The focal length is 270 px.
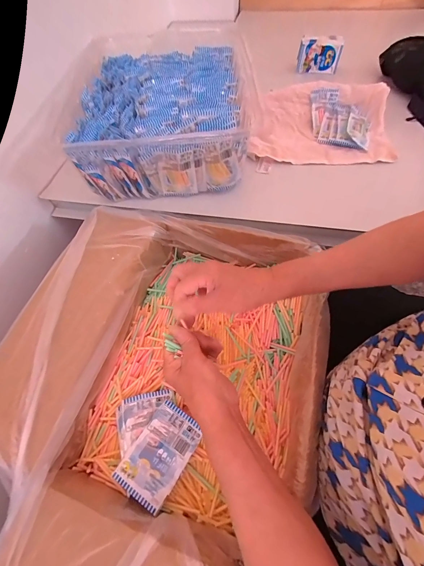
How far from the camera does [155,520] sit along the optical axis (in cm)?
27.4

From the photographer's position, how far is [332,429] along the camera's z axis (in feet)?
0.955

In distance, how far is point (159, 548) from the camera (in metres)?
0.247

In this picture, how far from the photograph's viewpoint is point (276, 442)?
13.88 inches

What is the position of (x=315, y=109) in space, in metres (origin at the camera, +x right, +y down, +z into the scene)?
(0.231, -0.387, 0.600)

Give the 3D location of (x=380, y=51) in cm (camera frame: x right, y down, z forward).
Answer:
(70.0, -96.3, 112.1)

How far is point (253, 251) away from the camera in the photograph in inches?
18.02

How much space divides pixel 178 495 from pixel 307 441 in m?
0.177

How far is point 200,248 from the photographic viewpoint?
49.3cm

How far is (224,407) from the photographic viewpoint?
0.285m

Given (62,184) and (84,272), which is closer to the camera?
(84,272)

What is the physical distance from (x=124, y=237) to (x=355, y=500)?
435 millimetres

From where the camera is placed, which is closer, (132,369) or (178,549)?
(178,549)

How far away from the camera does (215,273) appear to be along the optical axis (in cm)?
30.8

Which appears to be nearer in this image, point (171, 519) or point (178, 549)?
point (178, 549)

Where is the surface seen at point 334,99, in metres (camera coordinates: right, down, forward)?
(0.272, -0.405, 0.597)

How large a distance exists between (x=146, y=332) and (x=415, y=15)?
5.013ft

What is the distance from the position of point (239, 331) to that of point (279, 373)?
9.4 centimetres

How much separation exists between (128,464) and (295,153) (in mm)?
612

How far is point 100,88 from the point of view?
0.549 meters

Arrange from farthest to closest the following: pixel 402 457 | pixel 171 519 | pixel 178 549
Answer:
pixel 171 519 > pixel 178 549 > pixel 402 457

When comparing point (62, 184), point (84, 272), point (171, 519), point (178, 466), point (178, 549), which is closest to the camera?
point (178, 549)

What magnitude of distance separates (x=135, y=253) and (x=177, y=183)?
0.524 ft
